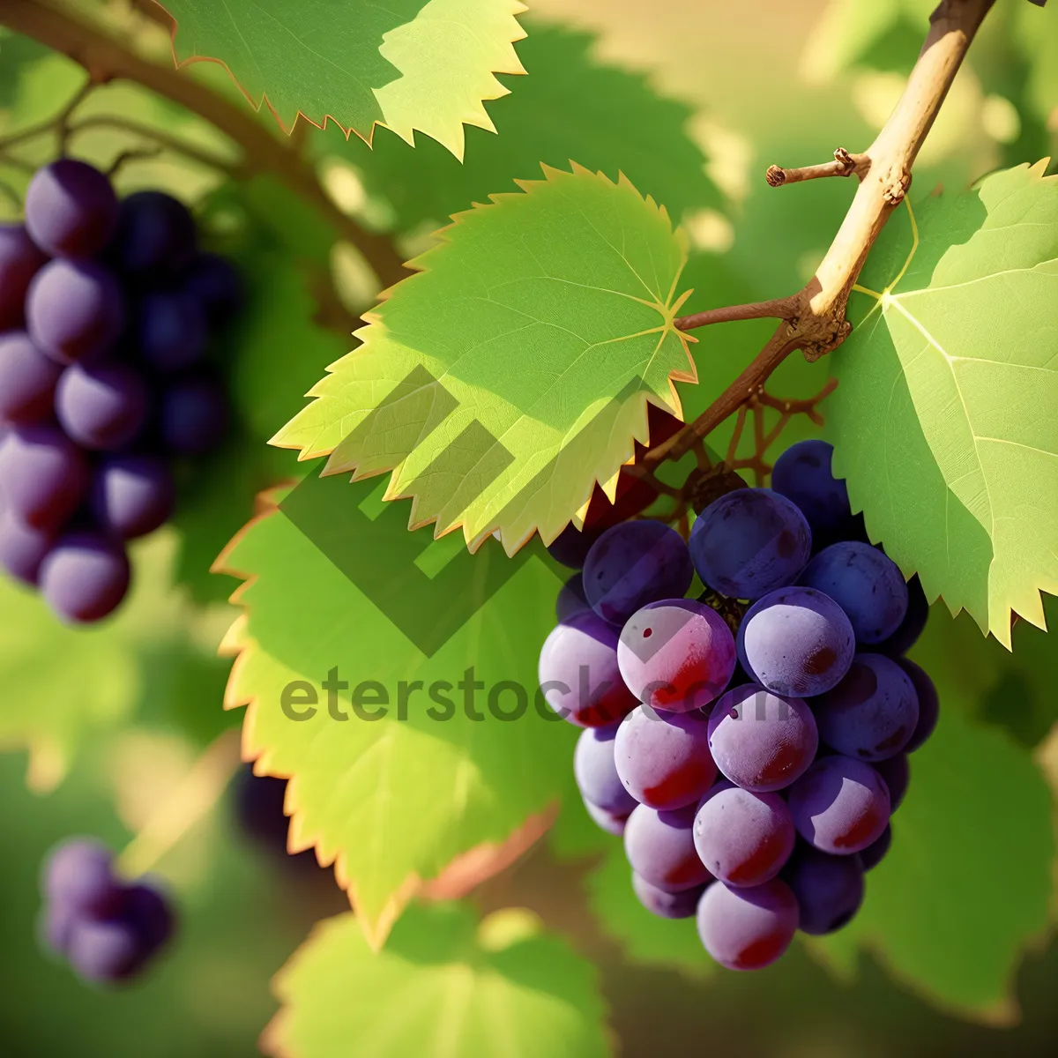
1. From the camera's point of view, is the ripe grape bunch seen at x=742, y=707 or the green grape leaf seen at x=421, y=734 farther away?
green grape leaf
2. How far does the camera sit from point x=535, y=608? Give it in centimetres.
28.1
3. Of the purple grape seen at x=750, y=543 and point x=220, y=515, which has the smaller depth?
purple grape seen at x=750, y=543
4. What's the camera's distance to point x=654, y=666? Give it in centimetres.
21.7
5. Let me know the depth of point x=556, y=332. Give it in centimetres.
21.4
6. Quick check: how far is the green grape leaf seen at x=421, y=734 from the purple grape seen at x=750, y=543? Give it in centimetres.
8.3
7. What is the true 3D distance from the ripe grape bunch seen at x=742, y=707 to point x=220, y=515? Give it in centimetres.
14.1
